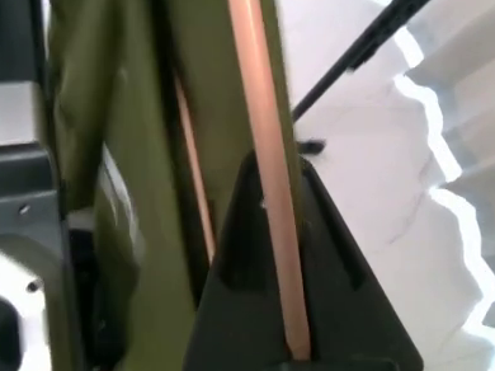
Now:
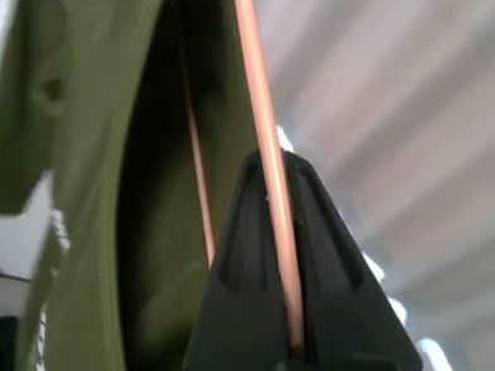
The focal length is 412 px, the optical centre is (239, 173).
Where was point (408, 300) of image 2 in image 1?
out of view
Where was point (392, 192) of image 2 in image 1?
out of view
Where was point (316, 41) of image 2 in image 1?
out of view
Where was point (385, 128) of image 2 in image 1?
out of view
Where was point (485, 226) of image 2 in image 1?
out of view
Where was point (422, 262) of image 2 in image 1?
out of view
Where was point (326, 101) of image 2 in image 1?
out of view
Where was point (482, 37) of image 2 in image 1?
out of view
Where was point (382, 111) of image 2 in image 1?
out of view
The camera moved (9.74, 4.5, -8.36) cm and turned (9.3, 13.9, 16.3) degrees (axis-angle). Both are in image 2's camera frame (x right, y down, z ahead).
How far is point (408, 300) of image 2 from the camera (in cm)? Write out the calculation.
Match in image 1: out of view, so can't triangulate
Depth: about 133.1 cm
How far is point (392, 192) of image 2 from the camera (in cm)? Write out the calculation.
Match in image 1: out of view, so can't triangulate
Depth: about 132.0 cm
